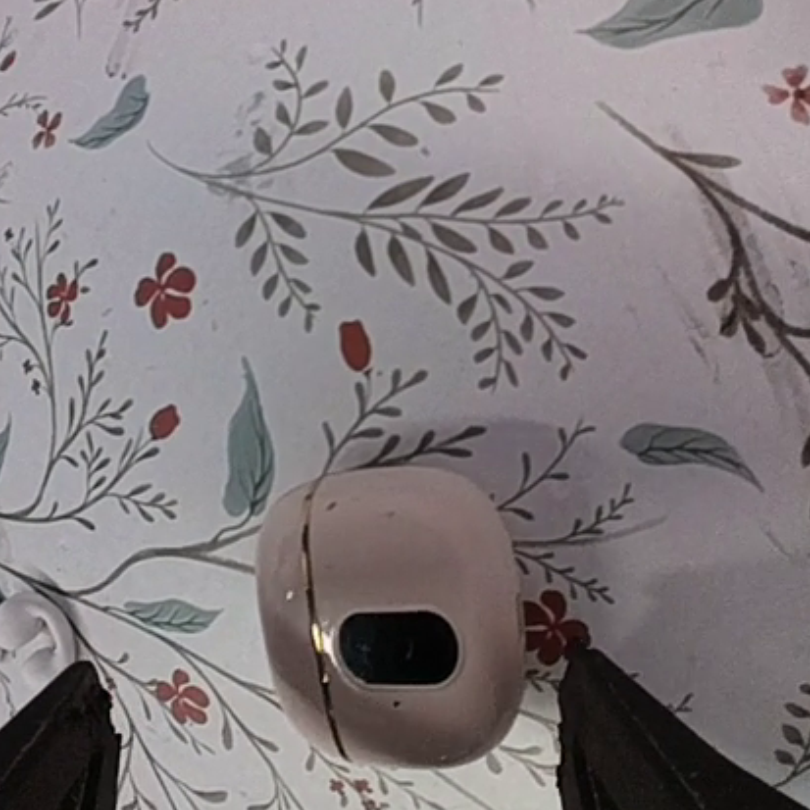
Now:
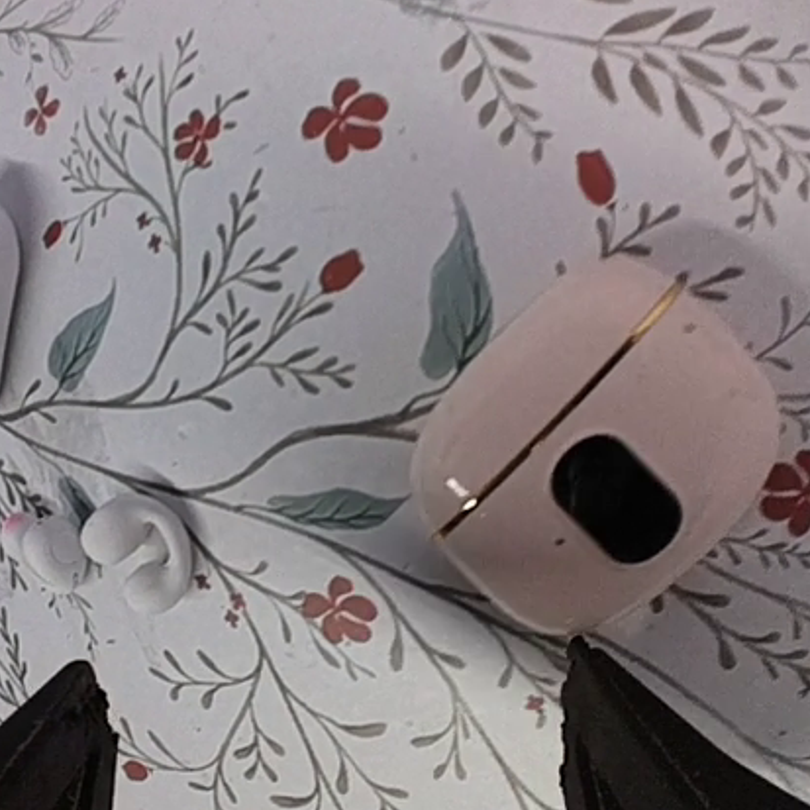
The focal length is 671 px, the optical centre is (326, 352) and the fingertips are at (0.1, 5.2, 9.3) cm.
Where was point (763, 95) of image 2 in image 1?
[512, 257]
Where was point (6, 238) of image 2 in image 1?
out of view
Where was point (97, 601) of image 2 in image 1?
[13, 676]
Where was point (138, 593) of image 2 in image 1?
[33, 674]
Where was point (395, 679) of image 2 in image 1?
[228, 756]
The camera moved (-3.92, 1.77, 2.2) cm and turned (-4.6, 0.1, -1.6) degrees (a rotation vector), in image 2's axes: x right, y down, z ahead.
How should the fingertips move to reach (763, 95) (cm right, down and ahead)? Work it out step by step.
Match in image 1: (512, 257)
Lens distortion: too large to triangulate
Depth by eye ≈ 8.8 cm
Right of the camera ≈ 7.2 cm
Down from the camera ≈ -4.2 cm
Offset = (right, down, depth) - fingertips = (7.2, -4.2, 8.8) - (0.1, 5.2, 9.3) = (7.1, -9.4, -0.5) cm
If I closed now, would that point be between the fingertips? no
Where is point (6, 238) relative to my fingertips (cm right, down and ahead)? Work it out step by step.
Match in image 1: out of view, so can't triangulate
Depth by eye ≈ 15.7 cm
Right of the camera ≈ -8.2 cm
Down from the camera ≈ -2.9 cm
Offset = (right, down, depth) - fingertips = (-8.2, -2.9, 15.7) - (0.1, 5.2, 9.3) = (-8.3, -8.1, 6.4) cm
If I closed now, would that point be between the fingertips? no
